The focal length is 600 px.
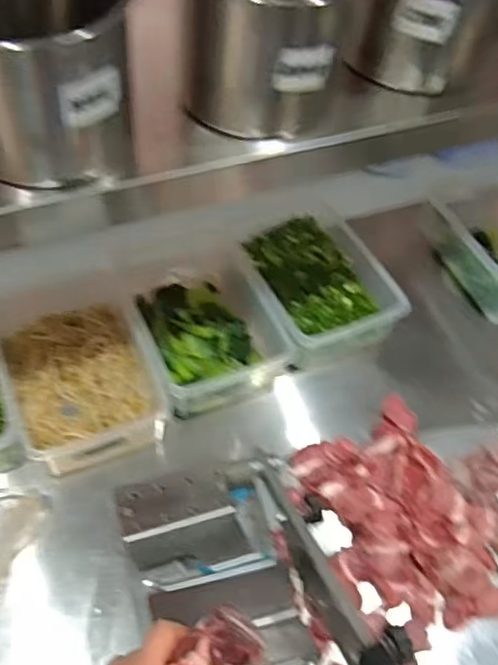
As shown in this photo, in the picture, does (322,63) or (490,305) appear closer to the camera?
(322,63)

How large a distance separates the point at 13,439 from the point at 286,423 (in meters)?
0.352

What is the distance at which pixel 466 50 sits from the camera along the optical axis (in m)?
0.585

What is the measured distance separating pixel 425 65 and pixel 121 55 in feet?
0.988

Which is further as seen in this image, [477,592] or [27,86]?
[477,592]

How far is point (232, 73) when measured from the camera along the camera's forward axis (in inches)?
19.63

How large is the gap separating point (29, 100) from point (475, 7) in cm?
38.1

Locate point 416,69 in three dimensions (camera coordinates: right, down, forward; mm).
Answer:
(152, -238, 596)

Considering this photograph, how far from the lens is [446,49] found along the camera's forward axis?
589 millimetres

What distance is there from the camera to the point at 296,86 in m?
0.486

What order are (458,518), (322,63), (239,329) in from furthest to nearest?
1. (239,329)
2. (458,518)
3. (322,63)

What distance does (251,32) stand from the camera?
1.561 ft

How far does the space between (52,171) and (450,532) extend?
499 millimetres

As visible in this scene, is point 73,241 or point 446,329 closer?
point 73,241

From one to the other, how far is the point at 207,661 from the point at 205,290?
1.634 feet

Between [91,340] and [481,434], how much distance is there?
467 mm

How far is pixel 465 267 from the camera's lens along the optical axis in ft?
2.771

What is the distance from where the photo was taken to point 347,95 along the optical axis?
609mm

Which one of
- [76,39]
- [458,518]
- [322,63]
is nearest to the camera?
[76,39]

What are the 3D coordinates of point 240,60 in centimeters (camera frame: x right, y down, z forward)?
(-0.8, -20.6, 49.1)

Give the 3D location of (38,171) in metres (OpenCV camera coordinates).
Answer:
(-0.166, -0.124, 0.481)

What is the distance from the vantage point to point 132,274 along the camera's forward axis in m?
0.796

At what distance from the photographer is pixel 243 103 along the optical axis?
0.517 m
